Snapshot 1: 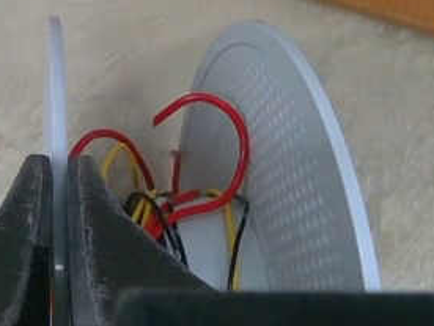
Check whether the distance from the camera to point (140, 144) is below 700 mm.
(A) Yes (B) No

A

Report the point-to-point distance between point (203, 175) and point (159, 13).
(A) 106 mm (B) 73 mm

A

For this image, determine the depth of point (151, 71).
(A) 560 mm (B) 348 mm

B

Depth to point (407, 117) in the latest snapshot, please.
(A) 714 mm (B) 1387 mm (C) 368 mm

C

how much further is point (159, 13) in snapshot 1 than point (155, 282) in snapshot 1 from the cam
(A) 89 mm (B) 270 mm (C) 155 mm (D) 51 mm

B

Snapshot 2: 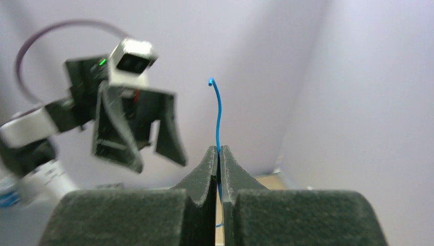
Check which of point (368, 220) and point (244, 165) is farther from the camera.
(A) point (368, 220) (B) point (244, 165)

B

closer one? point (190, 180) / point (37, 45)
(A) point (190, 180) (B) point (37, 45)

A

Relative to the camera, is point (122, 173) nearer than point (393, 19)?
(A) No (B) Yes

A

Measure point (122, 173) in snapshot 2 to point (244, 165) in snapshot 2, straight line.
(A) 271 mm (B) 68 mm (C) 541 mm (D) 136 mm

C

